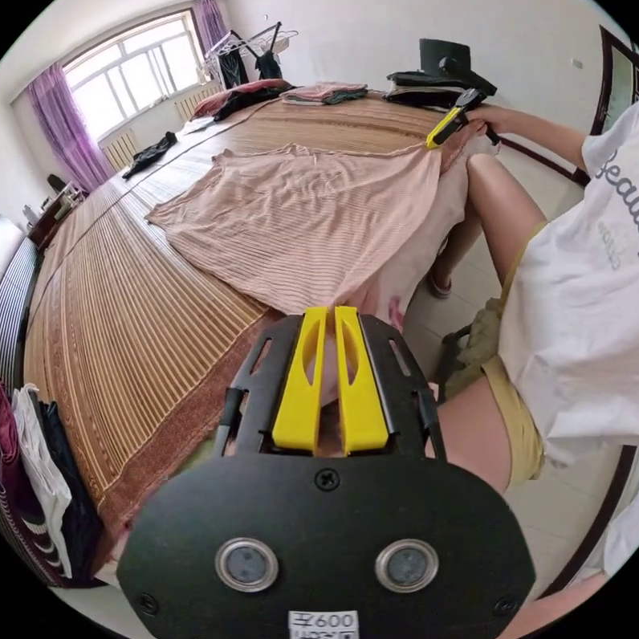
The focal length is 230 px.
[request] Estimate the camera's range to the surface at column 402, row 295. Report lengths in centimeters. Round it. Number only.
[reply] 45
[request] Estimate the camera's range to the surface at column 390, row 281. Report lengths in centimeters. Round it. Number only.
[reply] 41
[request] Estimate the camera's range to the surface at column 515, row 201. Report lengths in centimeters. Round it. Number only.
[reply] 39
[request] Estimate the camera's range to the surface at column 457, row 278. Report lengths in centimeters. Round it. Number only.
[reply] 106
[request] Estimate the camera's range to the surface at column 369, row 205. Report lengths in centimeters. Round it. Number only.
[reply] 44
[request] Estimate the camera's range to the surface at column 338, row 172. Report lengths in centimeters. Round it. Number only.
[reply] 52
